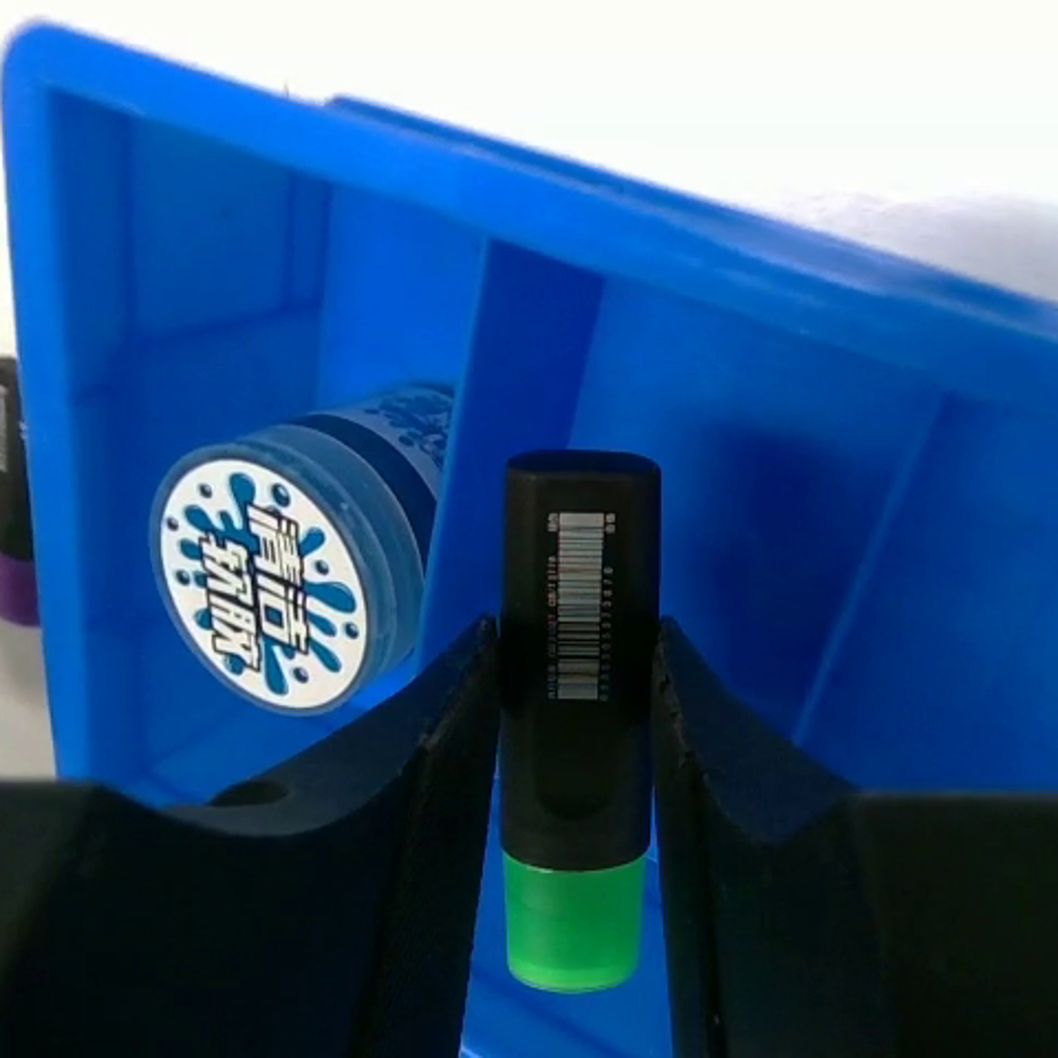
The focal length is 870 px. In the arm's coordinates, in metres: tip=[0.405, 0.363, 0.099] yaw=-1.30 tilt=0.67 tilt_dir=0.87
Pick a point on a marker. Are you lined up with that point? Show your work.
Marker: at (5, 441)
Going straight down, the gripper lands at: (579, 638)
Error right in the picture ≈ -0.261 m
Error up in the picture ≈ -0.006 m (as if seen from straight overhead; perspective puts the point's pixel above the landing spot)
Picture right, in the arm's axes = (cos(yaw), sin(yaw)) = (cos(-1.30), sin(-1.30)) = (0.267, -0.964)
Picture up, in the arm's axes = (-sin(yaw), cos(yaw)) = (0.964, 0.267)
Move = error right × picture right + error up × picture up = -0.261 × (0.267, -0.964) + (-0.006) × (0.964, 0.267) = (-0.075, 0.250) m
Goal = tip + move = (0.405, 0.363) + (-0.075, 0.250) = (0.330, 0.613) m
Length of the move = √((-0.075)² + 0.250²) = 0.261 m
Lined up (within 0.02 m)? 0.261 ≥ 0.02, so no
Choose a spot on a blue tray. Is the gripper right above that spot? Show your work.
Blue tray: at (995, 538)
Going straight down, the gripper lands at: (579, 638)
Error right in the picture ≈ 0.064 m
Error up in the picture ≈ 0.003 m
Picture right, in the arm's axes = (cos(yaw), sin(yaw)) = (cos(-1.30), sin(-1.30)) = (0.267, -0.964)
Picture up, in the arm's axes = (-sin(yaw), cos(yaw)) = (0.964, 0.267)
Move = error right × picture right + error up × picture up = 0.064 × (0.267, -0.964) + 0.003 × (0.964, 0.267) = (0.020, -0.061) m
Goal = tip + move = (0.405, 0.363) + (0.020, -0.061) = (0.425, 0.302) m
Length of the move = √(0.020² + (-0.061)²) = 0.064 m
Lined up (within 0.02 m)? 0.064 ≥ 0.02, so no
